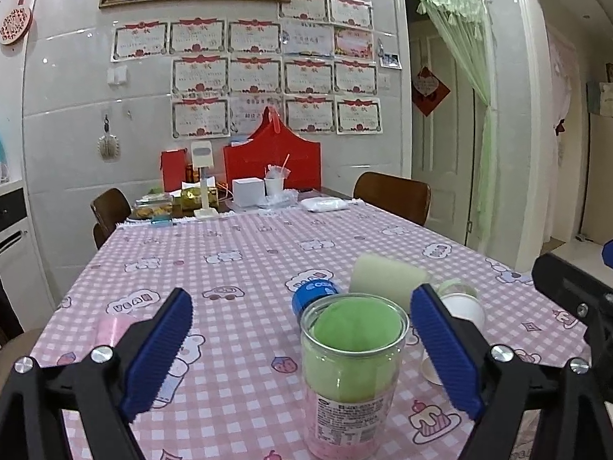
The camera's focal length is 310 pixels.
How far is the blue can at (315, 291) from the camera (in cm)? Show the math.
Actual size: about 5.9 cm
Edges: (292, 308), (331, 281)
Size in pixels = sqrt((331 - 292)^2 + (308 - 281)^2) = 47 px
Depth = focal length * actual size / size in pixels = 310 * 5.9 / 47 = 38.9 cm
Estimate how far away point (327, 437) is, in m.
0.177
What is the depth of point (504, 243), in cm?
207.5
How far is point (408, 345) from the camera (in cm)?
33.8
